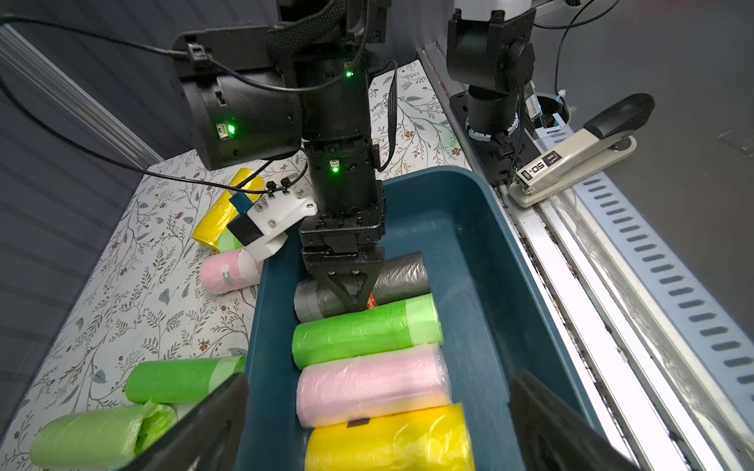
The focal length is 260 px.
What forward distance along the gripper's axis separates the fingertips from the yellow roll at x=422, y=439? (in meters) Round it. 0.04
In this image, how far are the gripper's fingertips from the pink roll at x=396, y=381? (in meters) Round it. 0.13
wrist camera vertical offset from the tool axis to the yellow roll at x=422, y=439
(in meters) Round it. Use signs: + is up. -0.12
Which of the green roll at x=401, y=324 and the grey roll at x=401, y=280 sits nearer to my fingertips? green roll
I'm aiming for the yellow roll at x=422, y=439: left or right from here? right
